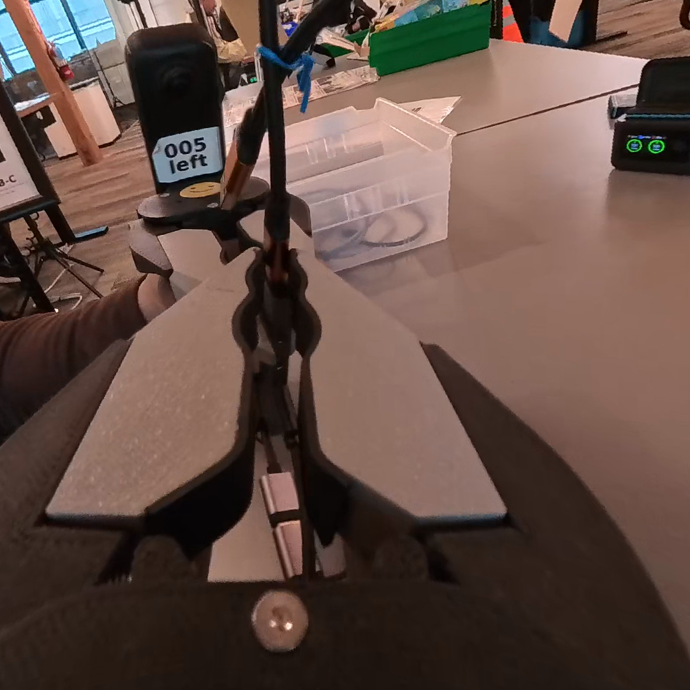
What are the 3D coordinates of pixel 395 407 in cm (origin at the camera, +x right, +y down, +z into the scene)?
(0.8, 1.0, 8.4)

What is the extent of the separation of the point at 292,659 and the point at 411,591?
0.049 feet

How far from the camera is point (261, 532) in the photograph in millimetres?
262

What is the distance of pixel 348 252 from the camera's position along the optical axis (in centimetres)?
44.6

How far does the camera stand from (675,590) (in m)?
0.219

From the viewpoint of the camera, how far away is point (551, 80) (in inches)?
31.40

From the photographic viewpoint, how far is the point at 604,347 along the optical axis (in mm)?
326

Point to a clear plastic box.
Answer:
(379,174)

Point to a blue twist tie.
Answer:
[294, 68]

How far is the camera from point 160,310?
0.288 m

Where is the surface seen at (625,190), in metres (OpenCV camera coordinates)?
(0.257, -0.150, 0.473)

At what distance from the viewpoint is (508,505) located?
0.238ft

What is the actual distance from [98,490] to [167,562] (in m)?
0.016

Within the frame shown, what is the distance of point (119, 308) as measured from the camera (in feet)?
1.118

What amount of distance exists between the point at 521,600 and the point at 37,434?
0.235 feet
